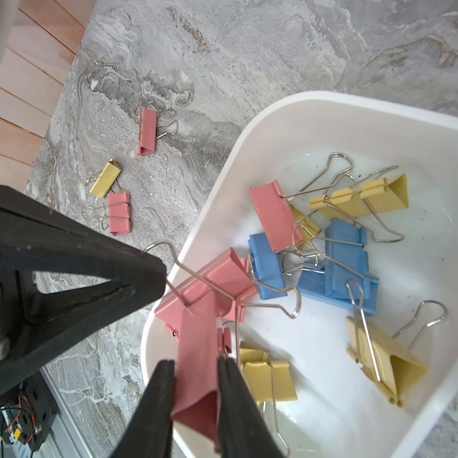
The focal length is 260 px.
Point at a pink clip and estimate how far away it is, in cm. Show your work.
Position in the image: (272, 208)
Opposite edges: (262, 186), (288, 246)
Apparent span = √((288 − 262)² + (246 − 186)²) = 65 px
Real span ≈ 5.0 cm
Distance from the camera = focal length × real span / apparent span = 260 × 5.0 / 65 = 20.0 cm
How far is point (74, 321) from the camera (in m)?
0.10
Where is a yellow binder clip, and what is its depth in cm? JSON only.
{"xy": [392, 368], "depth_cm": 14.5}
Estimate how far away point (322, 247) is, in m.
0.21
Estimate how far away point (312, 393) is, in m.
0.20
